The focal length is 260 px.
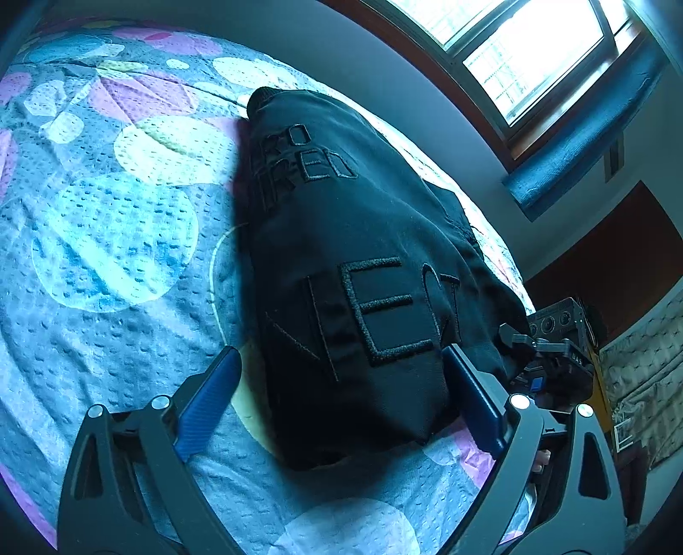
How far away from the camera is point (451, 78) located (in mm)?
616

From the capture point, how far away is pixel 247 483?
7.5 centimetres

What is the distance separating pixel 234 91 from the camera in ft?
0.793

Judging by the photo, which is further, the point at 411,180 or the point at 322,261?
the point at 411,180

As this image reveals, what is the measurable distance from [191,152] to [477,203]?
1.242 meters

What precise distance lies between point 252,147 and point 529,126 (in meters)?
1.320

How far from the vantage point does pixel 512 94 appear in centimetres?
82.9

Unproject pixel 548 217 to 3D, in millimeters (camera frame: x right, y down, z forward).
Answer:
(1389, -408, 1333)

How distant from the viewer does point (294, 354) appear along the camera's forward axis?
8.9 cm

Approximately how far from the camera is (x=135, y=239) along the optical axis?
100 mm

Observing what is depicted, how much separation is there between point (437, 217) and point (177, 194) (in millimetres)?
199

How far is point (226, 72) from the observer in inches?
9.97

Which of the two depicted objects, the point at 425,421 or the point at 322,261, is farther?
the point at 322,261

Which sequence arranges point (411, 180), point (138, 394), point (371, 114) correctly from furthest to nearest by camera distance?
point (371, 114), point (411, 180), point (138, 394)

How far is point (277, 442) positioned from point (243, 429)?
0.63 inches

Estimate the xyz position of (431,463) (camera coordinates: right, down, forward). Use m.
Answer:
(0.058, 0.118, 0.131)

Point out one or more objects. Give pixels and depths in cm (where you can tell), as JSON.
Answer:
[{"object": "blue rolled blind", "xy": [589, 141]}, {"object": "window", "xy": [534, 56]}, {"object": "black garment", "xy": [354, 273], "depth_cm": 9.3}, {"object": "bedspread", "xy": [107, 239]}]

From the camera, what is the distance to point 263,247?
116 mm
